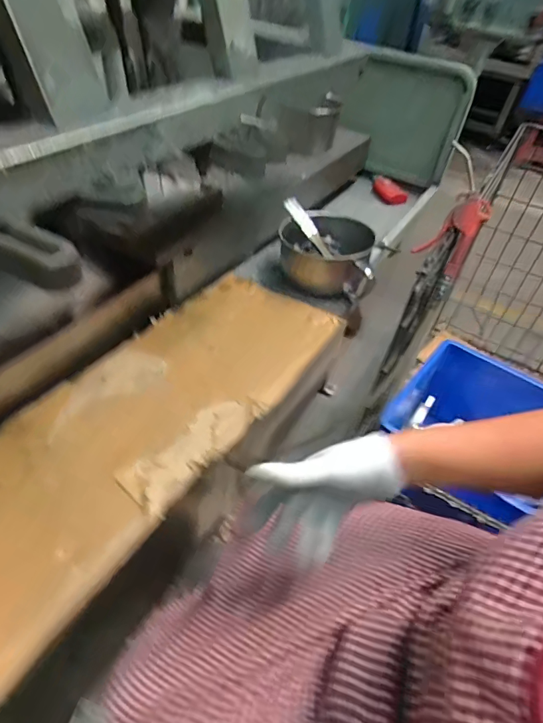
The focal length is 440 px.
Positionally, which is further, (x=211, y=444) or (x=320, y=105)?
(x=320, y=105)

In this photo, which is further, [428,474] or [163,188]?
[163,188]

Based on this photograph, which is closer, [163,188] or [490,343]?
[163,188]

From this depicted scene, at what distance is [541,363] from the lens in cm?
170.1

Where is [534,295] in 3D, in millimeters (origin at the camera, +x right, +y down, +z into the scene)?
(951, -239, 1582)

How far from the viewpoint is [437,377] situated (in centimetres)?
126.0

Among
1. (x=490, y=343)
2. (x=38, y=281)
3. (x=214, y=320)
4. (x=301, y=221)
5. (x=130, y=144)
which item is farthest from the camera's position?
(x=490, y=343)

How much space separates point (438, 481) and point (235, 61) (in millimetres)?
484

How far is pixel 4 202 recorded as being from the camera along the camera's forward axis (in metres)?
0.306

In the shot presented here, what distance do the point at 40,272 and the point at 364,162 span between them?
1.029 metres

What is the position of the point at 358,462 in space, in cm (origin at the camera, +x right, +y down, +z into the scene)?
(7.8, 9.1, 39.4)

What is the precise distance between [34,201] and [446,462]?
0.402 m

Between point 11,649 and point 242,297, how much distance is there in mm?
476

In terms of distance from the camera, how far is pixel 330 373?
1622 millimetres

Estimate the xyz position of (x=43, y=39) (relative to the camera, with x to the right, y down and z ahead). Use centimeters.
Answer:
(-16.5, -23.3, 31.5)

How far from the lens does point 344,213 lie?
1259mm

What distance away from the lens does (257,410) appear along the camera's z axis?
1.646ft

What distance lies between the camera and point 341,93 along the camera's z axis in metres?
0.817

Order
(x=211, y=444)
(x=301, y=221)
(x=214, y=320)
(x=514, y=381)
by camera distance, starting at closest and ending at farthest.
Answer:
(x=211, y=444)
(x=214, y=320)
(x=301, y=221)
(x=514, y=381)

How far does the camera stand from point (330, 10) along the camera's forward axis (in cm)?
58.6

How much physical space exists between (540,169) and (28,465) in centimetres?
261.9

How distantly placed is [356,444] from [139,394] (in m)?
0.260

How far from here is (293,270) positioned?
654 mm
